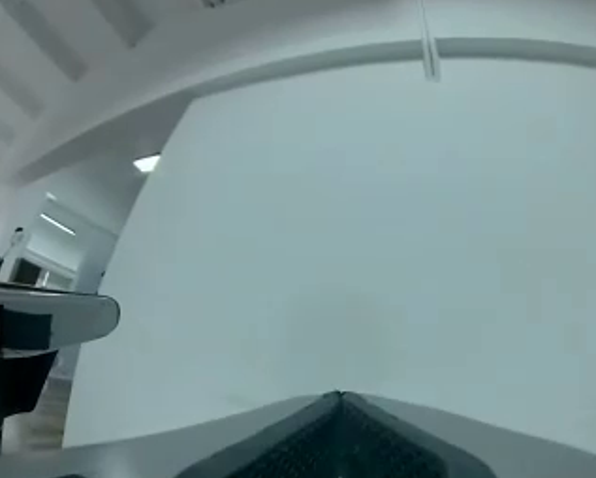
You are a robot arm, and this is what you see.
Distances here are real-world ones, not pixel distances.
Measured point to point, the spot at pixel column 446, row 243 and the spot at pixel column 252, row 211 are 0.496 meters apart.
The camera is separated from the spot at pixel column 89, row 223 by 3.616 meters.
The Euclidean distance from the spot at pixel column 128, row 347 to the spot at pixel column 217, row 115 measures 0.896 meters.
Between the spot at pixel column 446, row 243 and the spot at pixel column 136, row 407, the one closer to the camera is the spot at pixel column 446, row 243.
The distance between the lens and the spot at pixel column 128, row 347 is 0.726 meters.
